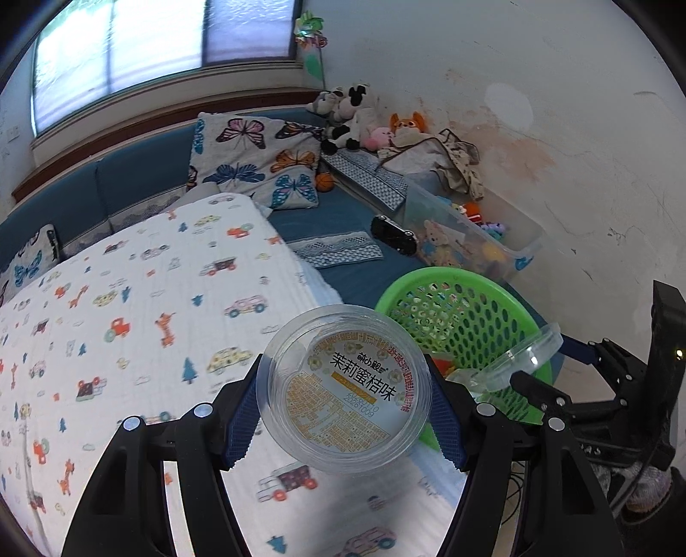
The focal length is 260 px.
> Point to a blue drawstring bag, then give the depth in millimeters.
I don't see the blue drawstring bag anywhere in the frame.
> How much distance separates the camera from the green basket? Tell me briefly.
I'd estimate 377 millimeters.
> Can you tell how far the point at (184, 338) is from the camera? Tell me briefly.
Somewhere near 260 millimeters.
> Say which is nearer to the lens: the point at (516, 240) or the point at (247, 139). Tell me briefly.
The point at (516, 240), it seems.
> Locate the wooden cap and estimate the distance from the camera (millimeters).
I don't see the wooden cap anywhere in the frame.
